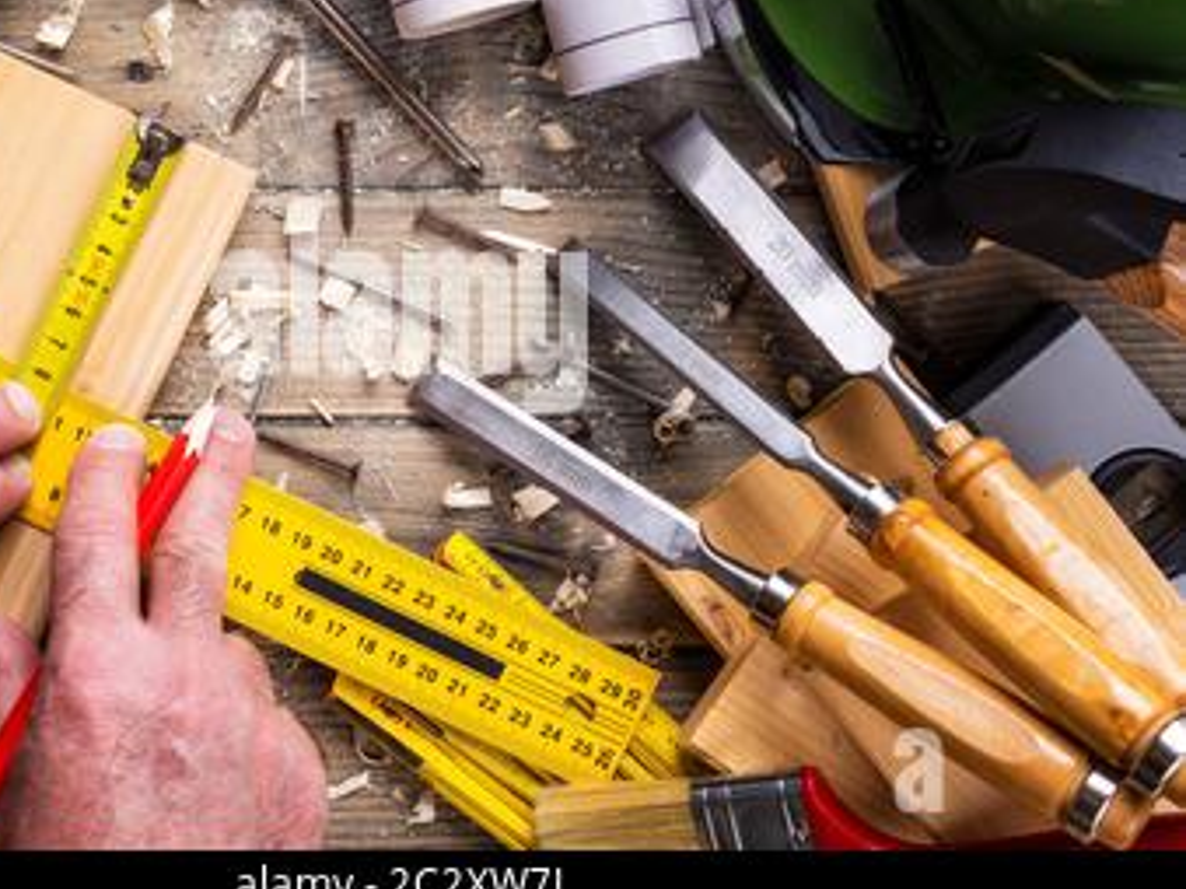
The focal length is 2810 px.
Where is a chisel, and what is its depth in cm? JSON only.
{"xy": [813, 624], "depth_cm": 74.2}
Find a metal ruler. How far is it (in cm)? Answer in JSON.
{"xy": [306, 572], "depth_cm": 79.3}
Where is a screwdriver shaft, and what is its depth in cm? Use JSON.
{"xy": [362, 50], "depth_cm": 81.1}
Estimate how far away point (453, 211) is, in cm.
82.1
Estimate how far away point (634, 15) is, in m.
0.784
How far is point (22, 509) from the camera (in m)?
0.784
